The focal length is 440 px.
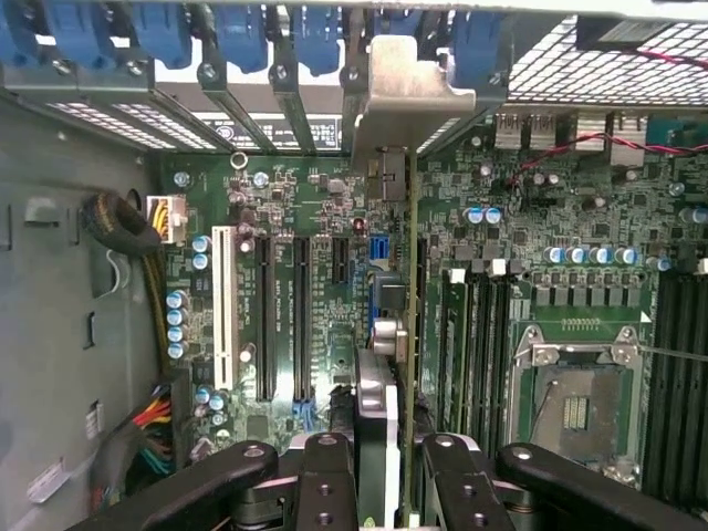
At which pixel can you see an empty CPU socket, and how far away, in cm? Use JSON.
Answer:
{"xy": [575, 410], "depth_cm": 24.9}

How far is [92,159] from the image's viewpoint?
0.177 meters

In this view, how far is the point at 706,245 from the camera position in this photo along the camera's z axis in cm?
24.2

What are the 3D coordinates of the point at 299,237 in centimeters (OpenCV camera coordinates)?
(-2.8, -1.7, 22.6)

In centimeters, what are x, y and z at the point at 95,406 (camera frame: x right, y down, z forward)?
(-11.0, 5.8, 18.4)

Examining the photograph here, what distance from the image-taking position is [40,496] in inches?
5.88

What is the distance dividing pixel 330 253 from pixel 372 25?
5.28 inches

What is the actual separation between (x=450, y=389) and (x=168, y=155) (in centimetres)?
19.9

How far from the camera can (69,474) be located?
165mm

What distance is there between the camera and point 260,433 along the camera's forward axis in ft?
0.799

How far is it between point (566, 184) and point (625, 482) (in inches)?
6.91

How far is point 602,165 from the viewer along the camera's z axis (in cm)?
21.5

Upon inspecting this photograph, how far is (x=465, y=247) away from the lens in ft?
0.771

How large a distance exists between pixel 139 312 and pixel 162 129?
3.76 inches

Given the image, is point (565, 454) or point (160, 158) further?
point (565, 454)

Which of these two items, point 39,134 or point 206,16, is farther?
point 39,134

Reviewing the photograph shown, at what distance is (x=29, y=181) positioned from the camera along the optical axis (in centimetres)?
14.3

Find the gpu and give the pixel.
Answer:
[409, 333]
